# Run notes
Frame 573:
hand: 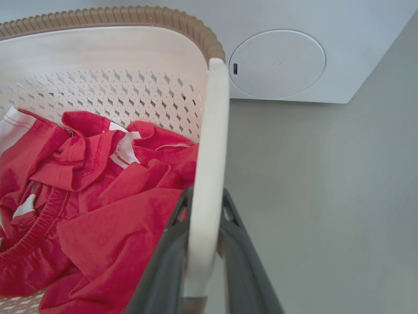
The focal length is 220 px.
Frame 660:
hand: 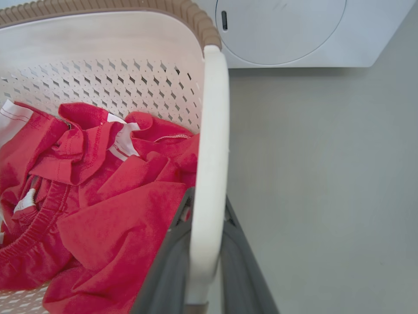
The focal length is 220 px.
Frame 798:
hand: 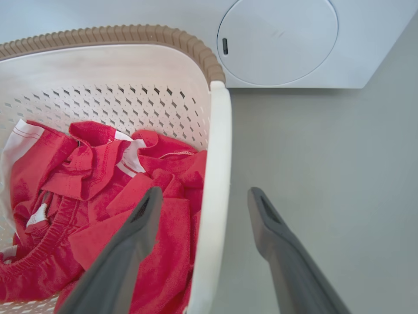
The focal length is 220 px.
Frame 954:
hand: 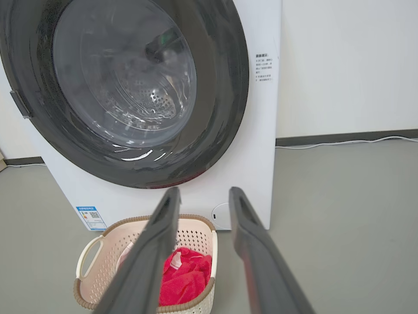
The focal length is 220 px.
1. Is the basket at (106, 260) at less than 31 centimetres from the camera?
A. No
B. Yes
A
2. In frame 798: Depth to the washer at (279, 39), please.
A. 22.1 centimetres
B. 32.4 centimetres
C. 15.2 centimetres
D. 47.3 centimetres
A
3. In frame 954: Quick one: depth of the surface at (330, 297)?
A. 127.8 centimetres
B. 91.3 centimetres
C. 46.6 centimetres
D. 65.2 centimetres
C
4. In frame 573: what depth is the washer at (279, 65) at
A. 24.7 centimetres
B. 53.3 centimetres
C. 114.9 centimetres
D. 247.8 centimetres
A
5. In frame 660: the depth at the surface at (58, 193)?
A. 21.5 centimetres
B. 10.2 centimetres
A
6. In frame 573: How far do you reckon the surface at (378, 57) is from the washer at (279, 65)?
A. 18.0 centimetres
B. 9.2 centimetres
B
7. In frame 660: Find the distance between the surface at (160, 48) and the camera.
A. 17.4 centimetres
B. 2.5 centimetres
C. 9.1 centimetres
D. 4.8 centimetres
A
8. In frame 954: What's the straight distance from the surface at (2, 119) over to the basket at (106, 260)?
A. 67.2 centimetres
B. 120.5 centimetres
B
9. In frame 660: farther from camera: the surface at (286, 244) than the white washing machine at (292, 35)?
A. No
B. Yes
A
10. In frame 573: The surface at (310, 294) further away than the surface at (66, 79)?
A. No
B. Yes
A
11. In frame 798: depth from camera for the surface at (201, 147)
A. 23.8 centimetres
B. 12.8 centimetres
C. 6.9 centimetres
A
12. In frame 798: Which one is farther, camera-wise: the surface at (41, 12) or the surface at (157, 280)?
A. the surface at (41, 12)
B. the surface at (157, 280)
A
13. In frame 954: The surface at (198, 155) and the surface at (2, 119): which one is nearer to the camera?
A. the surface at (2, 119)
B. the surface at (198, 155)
B
